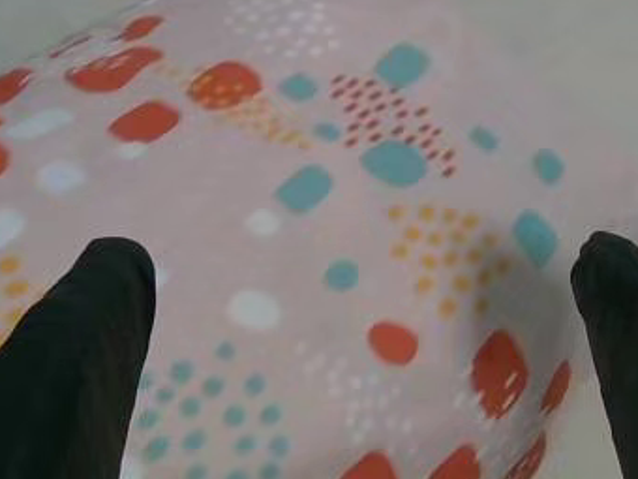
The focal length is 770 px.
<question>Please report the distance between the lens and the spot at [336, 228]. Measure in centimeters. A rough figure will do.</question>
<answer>32cm</answer>
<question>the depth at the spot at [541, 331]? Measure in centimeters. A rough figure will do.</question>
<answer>34cm</answer>
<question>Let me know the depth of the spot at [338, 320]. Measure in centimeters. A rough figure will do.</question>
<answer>30cm</answer>
